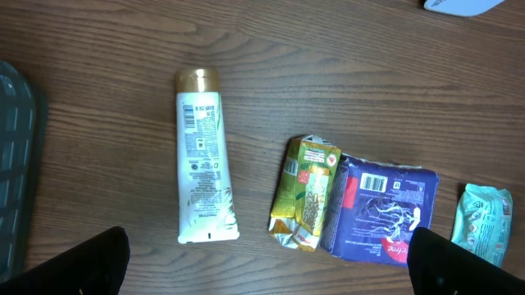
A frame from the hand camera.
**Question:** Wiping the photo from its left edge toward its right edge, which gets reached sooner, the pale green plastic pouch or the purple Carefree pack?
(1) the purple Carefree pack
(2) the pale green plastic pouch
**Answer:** 1

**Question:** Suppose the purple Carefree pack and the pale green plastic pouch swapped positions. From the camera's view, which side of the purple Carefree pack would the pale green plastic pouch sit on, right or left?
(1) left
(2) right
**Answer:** 1

